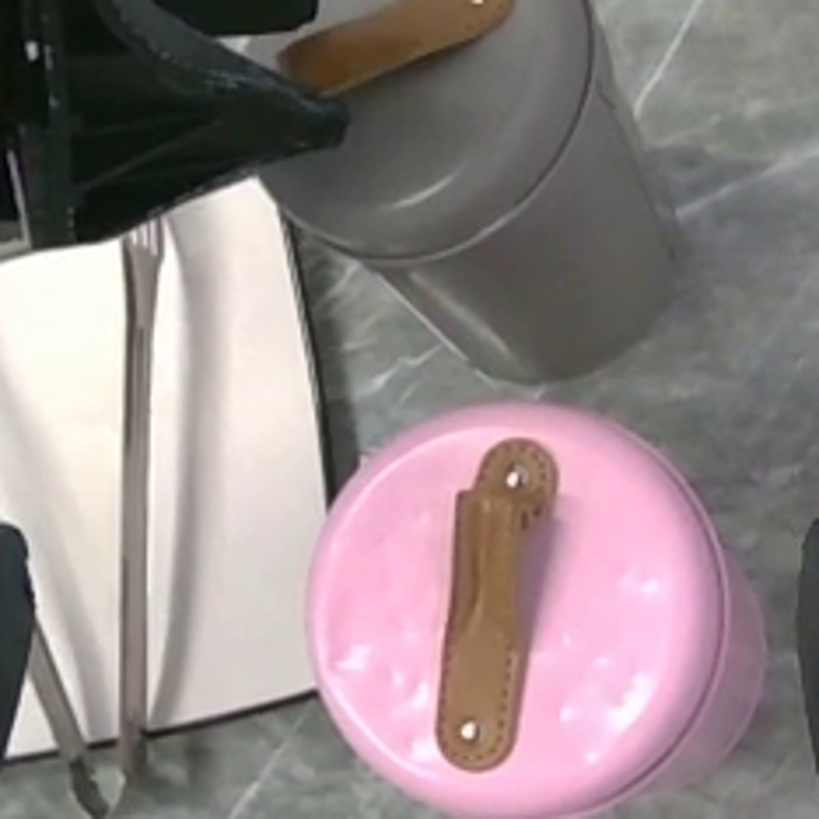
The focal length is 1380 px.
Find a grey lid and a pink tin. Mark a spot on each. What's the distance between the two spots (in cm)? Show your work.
Grey lid: at (453, 134), depth ≈ 37.2 cm
Pink tin: at (642, 652), depth ≈ 33.3 cm
Gap across the image ≈ 14.0 cm
Depth gap = 37.2 - 33.3 = 3.9 cm
Straight-line distance = √(gap across the image² + depth gap²) = √(14.0² + 3.9²) = 14.5 cm
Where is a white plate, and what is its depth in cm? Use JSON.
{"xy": [26, 327], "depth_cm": 59.4}
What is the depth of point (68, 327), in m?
0.587
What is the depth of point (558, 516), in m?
0.345
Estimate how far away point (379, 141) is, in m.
0.380
